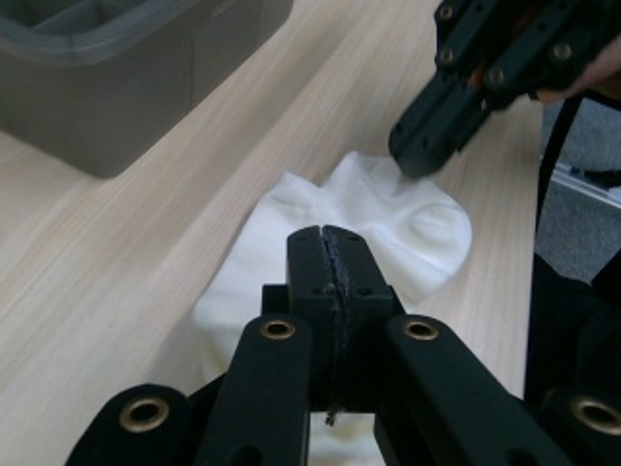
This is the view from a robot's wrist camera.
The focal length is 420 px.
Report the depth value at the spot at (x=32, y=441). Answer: 140 millimetres
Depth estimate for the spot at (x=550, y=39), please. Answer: 161 millimetres
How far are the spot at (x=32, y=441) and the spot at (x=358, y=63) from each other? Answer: 290 millimetres
